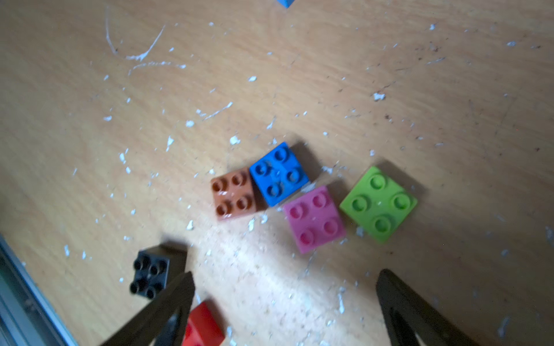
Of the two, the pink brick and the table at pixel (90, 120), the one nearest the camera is the pink brick.
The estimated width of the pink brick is 3.2 cm.
